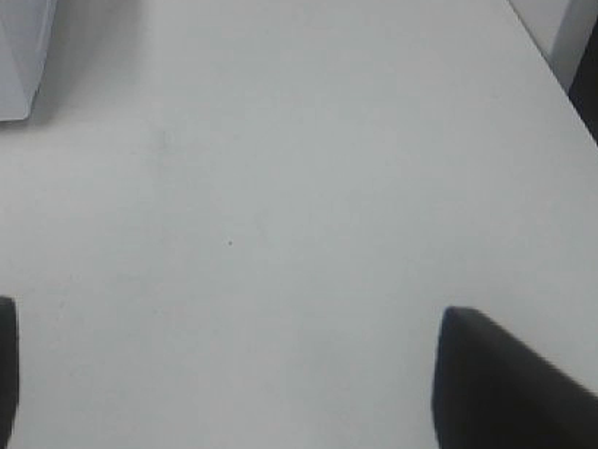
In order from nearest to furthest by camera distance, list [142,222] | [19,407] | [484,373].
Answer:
[484,373] → [19,407] → [142,222]

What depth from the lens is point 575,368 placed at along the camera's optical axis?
41.2cm

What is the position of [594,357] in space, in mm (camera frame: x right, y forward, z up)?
(157, 417, -70)

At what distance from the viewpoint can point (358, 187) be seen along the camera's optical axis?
49.2 cm

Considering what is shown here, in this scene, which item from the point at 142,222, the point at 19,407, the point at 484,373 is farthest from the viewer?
the point at 142,222

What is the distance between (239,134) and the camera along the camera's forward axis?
0.521 meters

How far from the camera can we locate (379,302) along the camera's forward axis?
43.3 cm

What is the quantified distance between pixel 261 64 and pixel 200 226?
6.77 inches

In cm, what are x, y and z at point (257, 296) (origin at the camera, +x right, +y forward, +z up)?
(-2.5, 43.2, -4.2)

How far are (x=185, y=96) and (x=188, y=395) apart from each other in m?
0.245

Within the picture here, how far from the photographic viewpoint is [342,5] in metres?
0.630

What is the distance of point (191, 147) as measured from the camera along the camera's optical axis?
511mm

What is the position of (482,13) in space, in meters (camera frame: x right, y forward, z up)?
(0.155, 0.625, 0.179)

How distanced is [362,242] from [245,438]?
143 mm

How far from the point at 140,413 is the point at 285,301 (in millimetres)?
103

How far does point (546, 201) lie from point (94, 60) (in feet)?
1.162

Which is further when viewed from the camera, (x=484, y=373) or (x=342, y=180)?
(x=342, y=180)

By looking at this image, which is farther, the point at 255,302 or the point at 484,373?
the point at 255,302

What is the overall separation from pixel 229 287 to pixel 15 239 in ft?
0.467

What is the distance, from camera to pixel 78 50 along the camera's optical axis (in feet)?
1.901

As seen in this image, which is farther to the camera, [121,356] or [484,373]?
[121,356]

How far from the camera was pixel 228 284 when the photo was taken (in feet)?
1.431

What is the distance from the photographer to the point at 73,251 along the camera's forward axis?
0.448 metres
